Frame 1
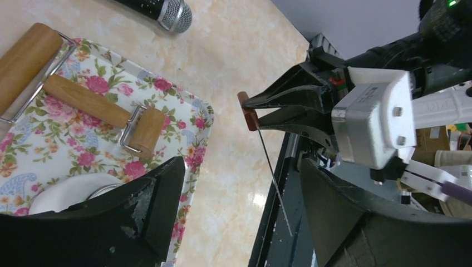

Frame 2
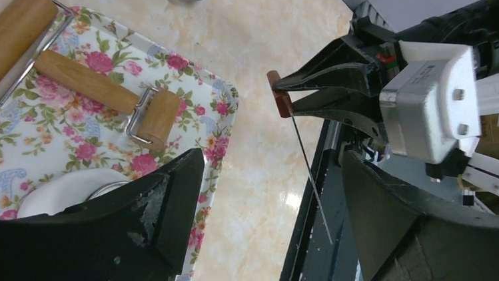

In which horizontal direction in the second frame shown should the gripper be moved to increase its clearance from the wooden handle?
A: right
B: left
A

